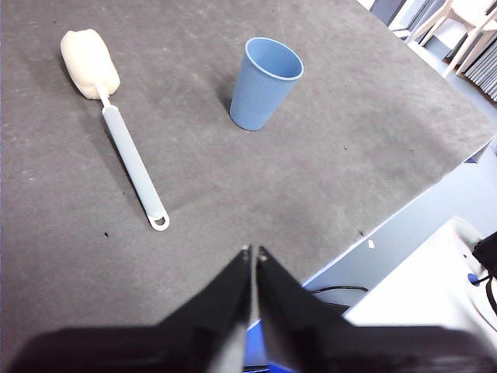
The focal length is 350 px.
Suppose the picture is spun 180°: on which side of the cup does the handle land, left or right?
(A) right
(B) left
A
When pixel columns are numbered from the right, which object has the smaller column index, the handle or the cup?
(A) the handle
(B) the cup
B
